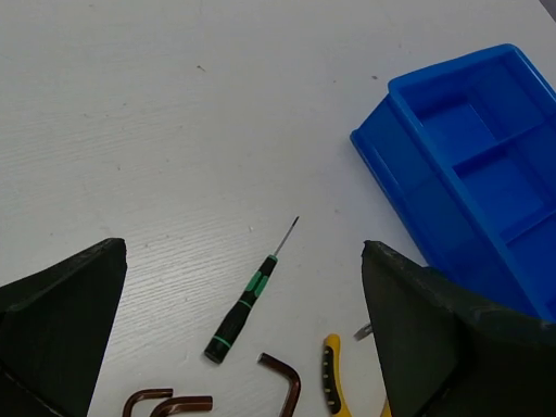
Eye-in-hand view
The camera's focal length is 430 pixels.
The camera sees the point at 209,364 at a depth of 33 cm.
The camera sees the point at 551,237 at a depth of 48 cm.
The camera sees the point at 65,230 at a depth of 33 cm.
The camera sees the point at 30,342 at a depth of 9 cm.
